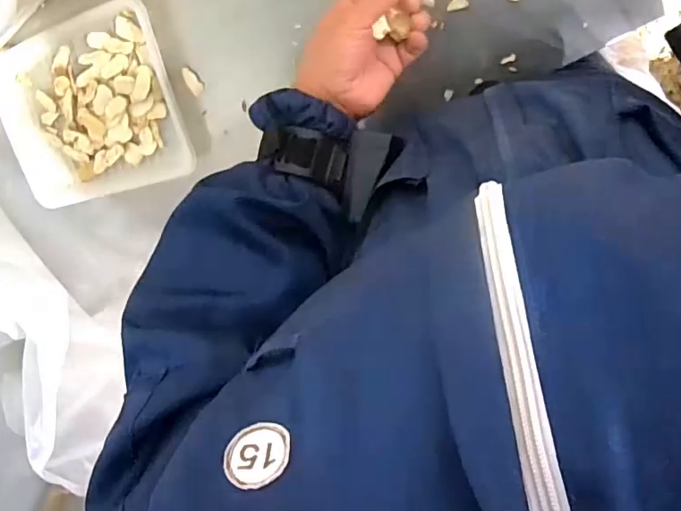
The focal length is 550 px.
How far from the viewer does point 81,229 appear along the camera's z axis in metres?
0.658

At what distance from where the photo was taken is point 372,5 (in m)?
0.389

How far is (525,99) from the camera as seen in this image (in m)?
0.358

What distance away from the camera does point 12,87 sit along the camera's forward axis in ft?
1.855

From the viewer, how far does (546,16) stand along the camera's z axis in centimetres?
46.0

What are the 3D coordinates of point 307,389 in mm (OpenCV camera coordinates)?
(-14, 53, 214)

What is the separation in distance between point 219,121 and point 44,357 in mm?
396

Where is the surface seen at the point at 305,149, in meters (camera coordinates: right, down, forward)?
(-0.026, -0.076, 0.395)

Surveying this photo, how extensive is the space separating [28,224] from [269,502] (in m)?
0.632

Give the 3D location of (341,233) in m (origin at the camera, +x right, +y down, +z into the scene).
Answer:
(0.001, -0.016, 0.399)

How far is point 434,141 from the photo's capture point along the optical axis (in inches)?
14.80

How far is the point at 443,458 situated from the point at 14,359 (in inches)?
36.89

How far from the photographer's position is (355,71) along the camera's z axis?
39.8cm

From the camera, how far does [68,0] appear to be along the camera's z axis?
1.694 ft

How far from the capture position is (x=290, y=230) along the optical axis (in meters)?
0.378
